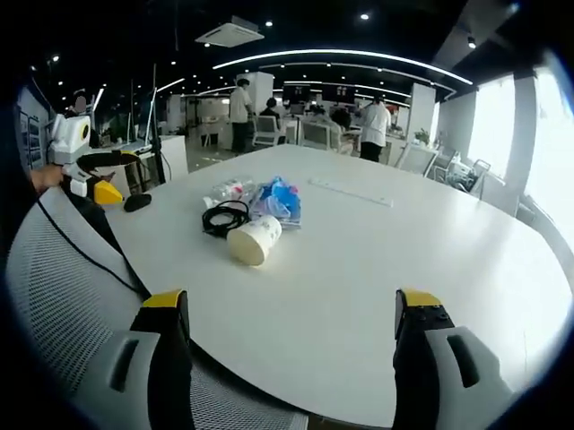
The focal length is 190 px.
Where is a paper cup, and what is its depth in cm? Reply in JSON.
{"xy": [252, 241], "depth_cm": 28.9}
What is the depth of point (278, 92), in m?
5.240
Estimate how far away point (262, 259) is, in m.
0.296
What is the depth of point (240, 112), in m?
3.249
